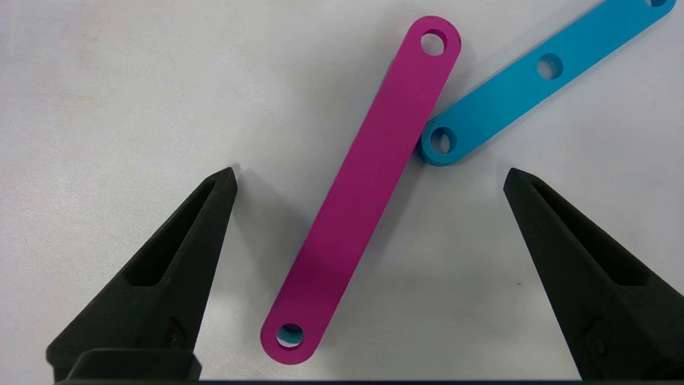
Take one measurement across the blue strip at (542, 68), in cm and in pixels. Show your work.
True size ≈ 1.8 cm
Endpoints: (530, 51), (557, 90)
Apparent size = √((557 − 530)² + (90 − 51)²) = 47 px
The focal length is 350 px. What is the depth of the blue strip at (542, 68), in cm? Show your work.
Depth = focal length × true size ÷ apparent size = 350 × 1.8 ÷ 47 = 13.4 cm
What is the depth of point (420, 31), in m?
0.120
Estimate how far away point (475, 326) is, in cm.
13.7
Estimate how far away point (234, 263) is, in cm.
13.2
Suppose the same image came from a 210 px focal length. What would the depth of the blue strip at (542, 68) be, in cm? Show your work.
Depth = focal length × true size ÷ apparent size = 210 × 1.8 ÷ 47 = 8.0 cm
